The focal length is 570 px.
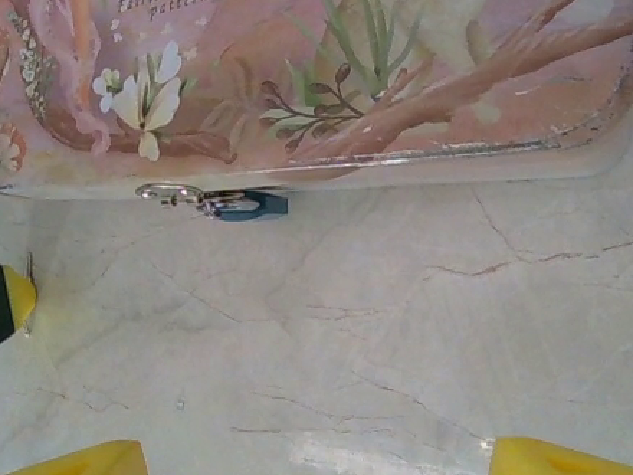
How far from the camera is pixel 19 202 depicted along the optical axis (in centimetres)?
32.9

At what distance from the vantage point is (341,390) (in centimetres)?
22.7

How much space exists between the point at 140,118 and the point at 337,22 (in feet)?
0.215

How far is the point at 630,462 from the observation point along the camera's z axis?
0.177 meters

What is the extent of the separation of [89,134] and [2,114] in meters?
0.046

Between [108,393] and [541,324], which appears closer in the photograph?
[541,324]

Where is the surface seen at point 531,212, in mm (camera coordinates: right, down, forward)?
(73, -8, 192)

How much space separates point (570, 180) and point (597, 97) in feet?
0.287

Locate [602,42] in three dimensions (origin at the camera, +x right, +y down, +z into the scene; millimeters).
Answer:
(52, -36, 105)

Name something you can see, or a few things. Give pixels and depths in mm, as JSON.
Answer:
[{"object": "pink picture tin", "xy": [285, 36], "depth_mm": 139}, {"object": "padlock", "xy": [248, 206], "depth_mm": 196}]

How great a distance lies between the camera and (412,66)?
0.402 ft

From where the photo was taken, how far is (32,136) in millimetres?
186

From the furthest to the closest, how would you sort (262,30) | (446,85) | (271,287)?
1. (271,287)
2. (262,30)
3. (446,85)

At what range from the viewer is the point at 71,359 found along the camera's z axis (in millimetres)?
308

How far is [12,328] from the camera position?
284mm

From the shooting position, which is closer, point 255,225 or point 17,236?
point 255,225

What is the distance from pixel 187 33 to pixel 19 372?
266mm

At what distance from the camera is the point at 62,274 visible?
0.311 meters
